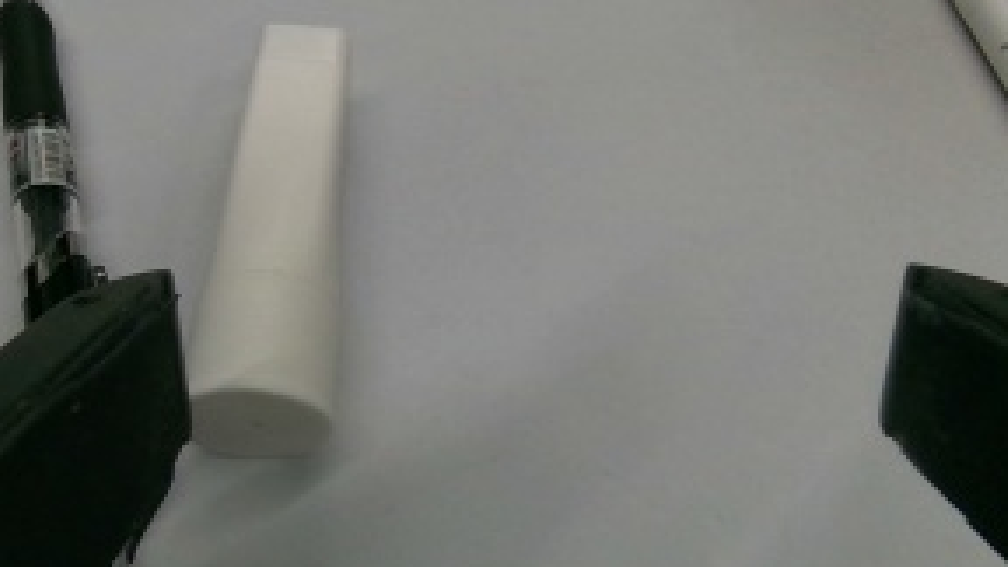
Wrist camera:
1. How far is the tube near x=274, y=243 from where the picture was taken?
129 mm
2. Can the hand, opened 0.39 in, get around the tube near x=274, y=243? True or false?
False
